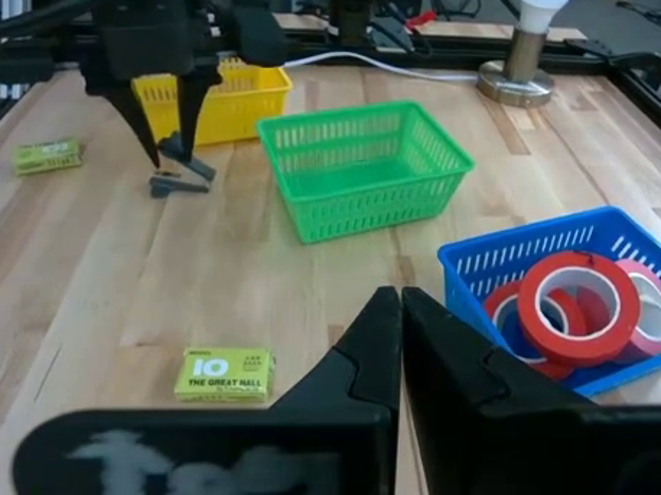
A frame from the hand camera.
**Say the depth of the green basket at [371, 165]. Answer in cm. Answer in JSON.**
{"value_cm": 45.4}

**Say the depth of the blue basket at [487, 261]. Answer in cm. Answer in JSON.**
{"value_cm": 31.9}

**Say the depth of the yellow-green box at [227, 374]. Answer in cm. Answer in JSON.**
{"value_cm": 27.1}

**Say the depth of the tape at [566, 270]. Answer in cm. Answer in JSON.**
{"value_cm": 26.5}

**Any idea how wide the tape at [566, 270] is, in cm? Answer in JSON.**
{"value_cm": 6.1}

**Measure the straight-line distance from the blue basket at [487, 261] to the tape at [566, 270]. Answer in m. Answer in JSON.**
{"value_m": 0.063}

